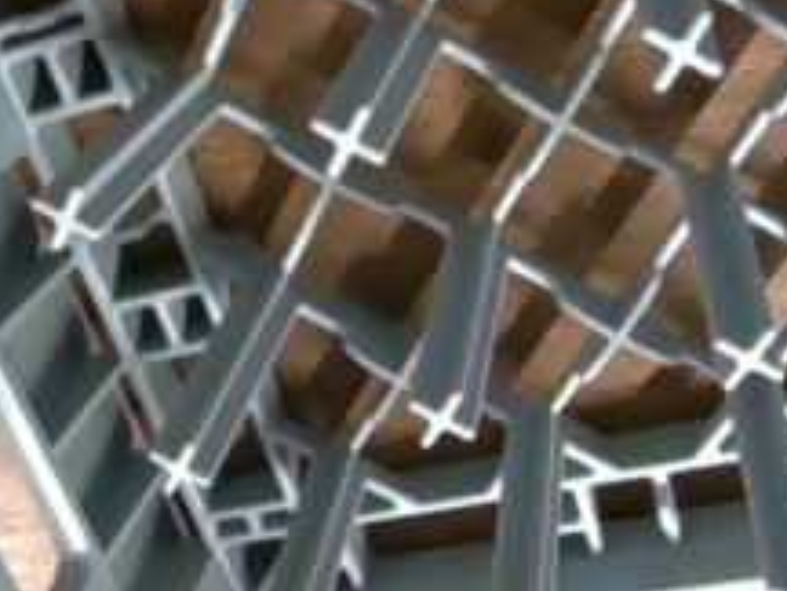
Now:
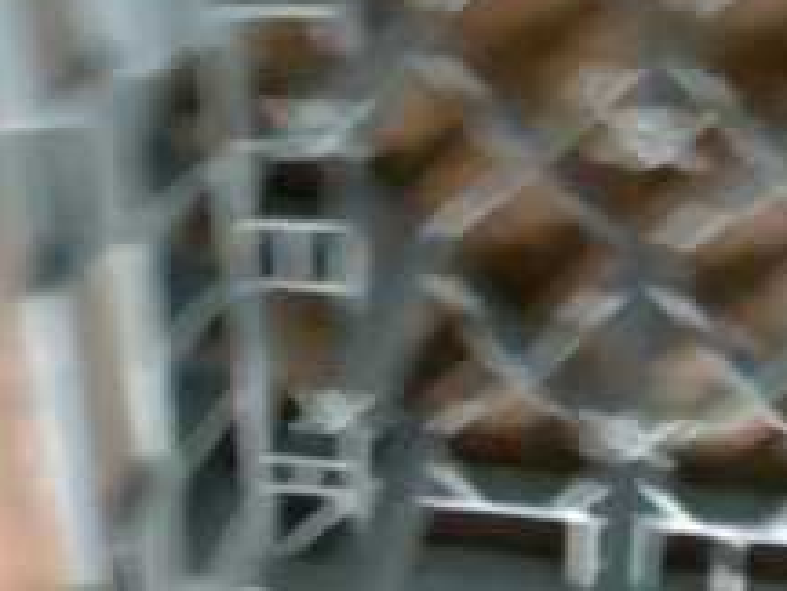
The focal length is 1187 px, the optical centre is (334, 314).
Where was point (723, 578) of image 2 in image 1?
[666, 515]
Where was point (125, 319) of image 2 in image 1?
[14, 429]
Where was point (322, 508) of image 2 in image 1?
[280, 549]
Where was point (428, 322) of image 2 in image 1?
[319, 350]
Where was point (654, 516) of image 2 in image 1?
[581, 474]
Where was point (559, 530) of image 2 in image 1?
[494, 513]
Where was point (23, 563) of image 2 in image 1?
out of view
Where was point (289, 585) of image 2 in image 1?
out of view
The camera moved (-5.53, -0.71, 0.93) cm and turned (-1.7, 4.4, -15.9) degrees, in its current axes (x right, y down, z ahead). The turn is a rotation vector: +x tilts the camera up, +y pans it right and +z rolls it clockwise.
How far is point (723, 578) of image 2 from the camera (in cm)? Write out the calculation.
In image 1: (666, 515)
Lens distortion: small
With the camera's turn undone = (666, 515) rotated by (1.7, -4.4, 15.9) degrees = (508, 545)
Shift in x = 508 - 723 = -215 px
Pixels from centre = 508 - 334 = 174 px
Depth = (focal length * move right - pixels from centre * move ahead) / shift = (1187 * (-5.53) - 174 * 0.93) / (-215) = (-6564.11 - 161.82) / (-215) = -6725.93 / (-215) = 31.3 cm
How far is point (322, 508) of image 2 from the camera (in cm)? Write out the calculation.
In image 1: (280, 549)
Lens distortion: small
With the camera's turn undone = (280, 549) rotated by (1.7, -4.4, 15.9) degrees = (132, 478)
Shift in x = 132 - 322 = -190 px
Pixels from centre = 132 - 334 = -202 px
Depth = (focal length * move right - pixels from centre * move ahead) / shift = (1187 * (-5.53) - (-202) * 0.93) / (-190) = (-6564.11 - (-187.86)) / (-190) = -6376.25 / (-190) = 33.6 cm
